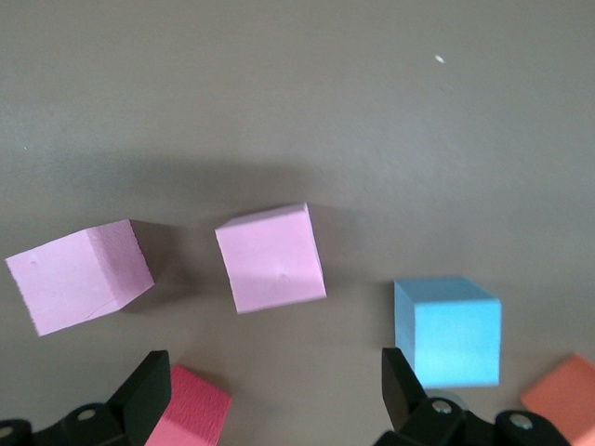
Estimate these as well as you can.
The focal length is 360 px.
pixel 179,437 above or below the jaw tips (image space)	below
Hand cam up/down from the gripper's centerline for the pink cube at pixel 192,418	down
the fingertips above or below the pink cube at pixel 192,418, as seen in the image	above
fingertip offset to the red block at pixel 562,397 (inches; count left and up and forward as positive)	-8.7, -3.6, 4.2
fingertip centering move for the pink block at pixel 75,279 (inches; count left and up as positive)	5.6, 0.5
